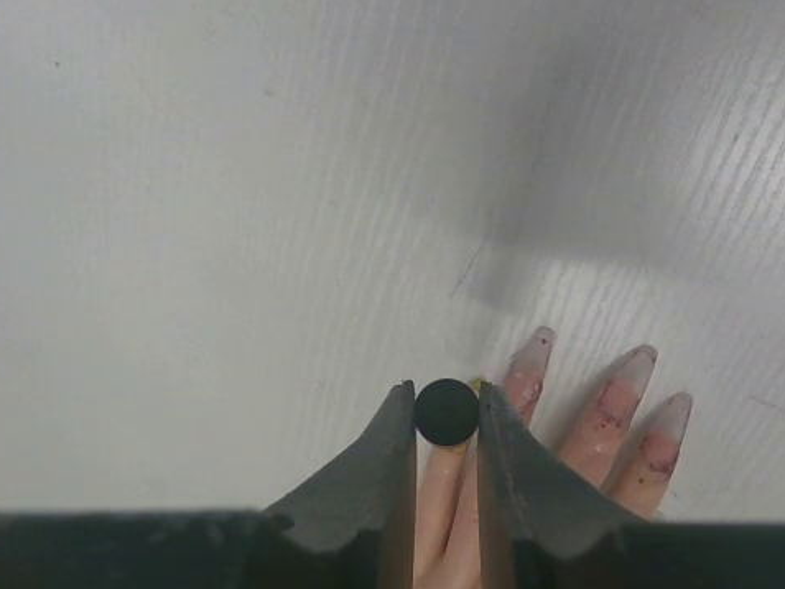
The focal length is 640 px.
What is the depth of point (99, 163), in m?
0.212
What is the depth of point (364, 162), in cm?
18.7
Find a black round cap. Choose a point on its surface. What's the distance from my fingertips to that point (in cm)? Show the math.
Where the fingertips would meet: at (448, 396), depth ≈ 14.9 cm
Black round cap: at (446, 412), depth ≈ 13.7 cm
Ahead = object depth − fingertip depth = 13.7 − 14.9 = -1.2 cm
Right of the fingertips ≈ 0.0 cm
Down from the fingertips ≈ 0.2 cm
Straight-line distance = √(ahead² + right² + down²) = √((-1.2)² + 0.0² + 0.2²) = 1.2 cm
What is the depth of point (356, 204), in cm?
19.4
